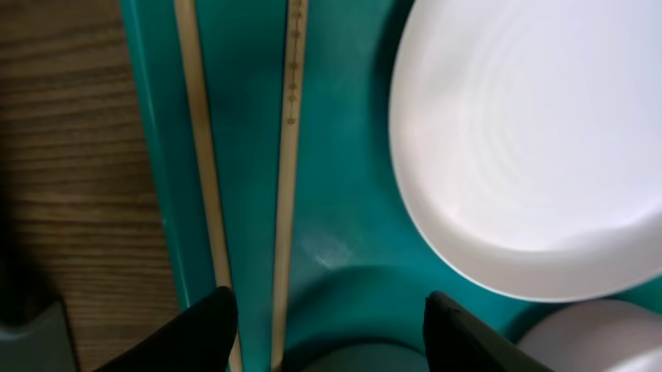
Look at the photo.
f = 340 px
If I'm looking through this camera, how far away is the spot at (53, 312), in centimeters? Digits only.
15.9
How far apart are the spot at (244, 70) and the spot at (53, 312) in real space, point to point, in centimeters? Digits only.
14.7
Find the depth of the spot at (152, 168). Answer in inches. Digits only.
5.3
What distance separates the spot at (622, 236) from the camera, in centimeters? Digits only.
17.1
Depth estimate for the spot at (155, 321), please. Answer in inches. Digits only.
6.9
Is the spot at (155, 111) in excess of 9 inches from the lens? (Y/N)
N.
